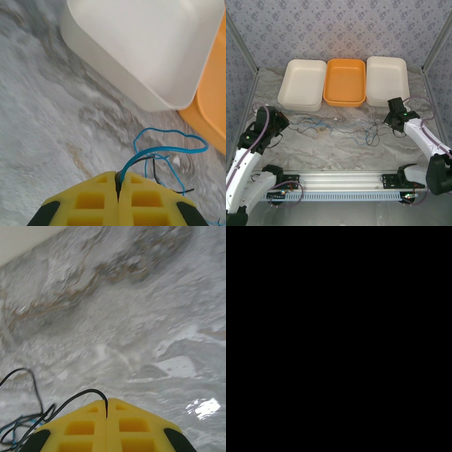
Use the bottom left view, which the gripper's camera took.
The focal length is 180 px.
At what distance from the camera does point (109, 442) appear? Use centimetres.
About 6 centimetres.
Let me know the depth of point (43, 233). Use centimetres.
About 16 centimetres.
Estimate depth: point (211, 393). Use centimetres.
About 17 centimetres.
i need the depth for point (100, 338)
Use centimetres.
About 17 centimetres.
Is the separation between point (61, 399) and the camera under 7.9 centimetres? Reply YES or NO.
NO.
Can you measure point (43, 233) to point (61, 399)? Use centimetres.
About 15 centimetres.
